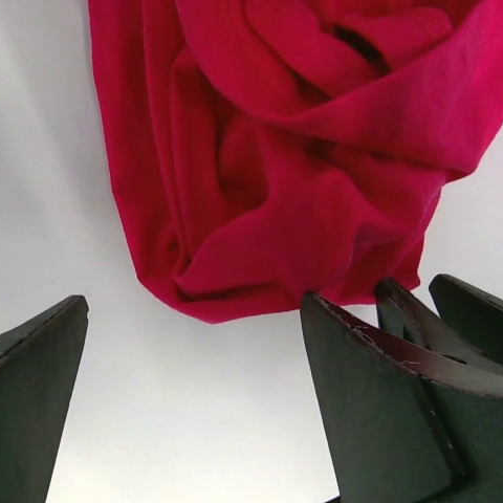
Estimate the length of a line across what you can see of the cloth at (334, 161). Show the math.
True size ~ 15.0 cm
Edge pixels: (109, 161), (478, 161)
Size in the image = 478 - 109 = 369 px
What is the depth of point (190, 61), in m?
0.15
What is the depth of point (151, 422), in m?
0.24
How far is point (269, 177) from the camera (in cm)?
14.5
